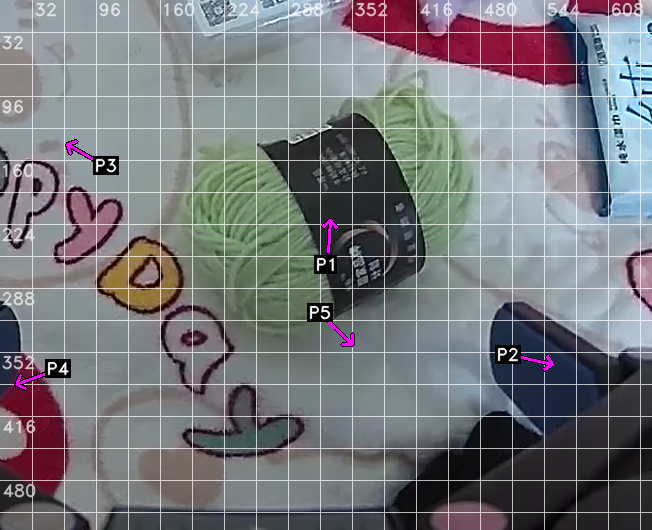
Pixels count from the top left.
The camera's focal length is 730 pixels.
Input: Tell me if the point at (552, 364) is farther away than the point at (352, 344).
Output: No.
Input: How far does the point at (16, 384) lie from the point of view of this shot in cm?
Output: I'd estimate 30.4 centimetres.
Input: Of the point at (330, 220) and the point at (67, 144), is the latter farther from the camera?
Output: Yes.
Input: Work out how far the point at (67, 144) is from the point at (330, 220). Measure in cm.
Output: About 14.7 centimetres, straight-line.
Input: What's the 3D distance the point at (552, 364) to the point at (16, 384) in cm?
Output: Approximately 25.5 centimetres.
